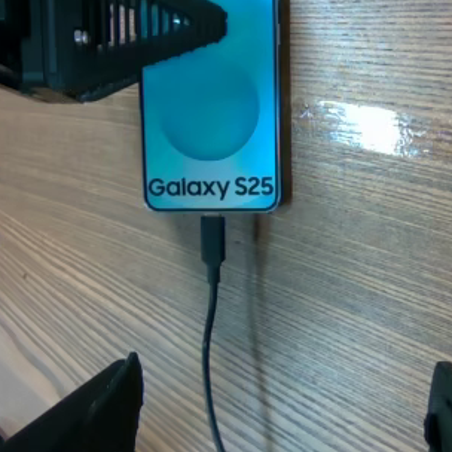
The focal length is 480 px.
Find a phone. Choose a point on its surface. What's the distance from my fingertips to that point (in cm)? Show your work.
Where the fingertips would meet: at (284, 383), depth ≈ 9.5 cm
Phone: at (208, 91), depth ≈ 23.3 cm
Ahead = object depth − fingertip depth = 23.3 − 9.5 = 13.8 cm
Right of the fingertips ≈ -3.7 cm
Down from the fingertips ≈ -9.0 cm
Total distance = √(ahead² + right² + down²) = √(13.8² + (-3.7)² + (-9.0)²) = 16.9 cm
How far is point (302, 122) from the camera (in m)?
0.229
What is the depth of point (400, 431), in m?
0.210
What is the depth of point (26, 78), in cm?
19.9
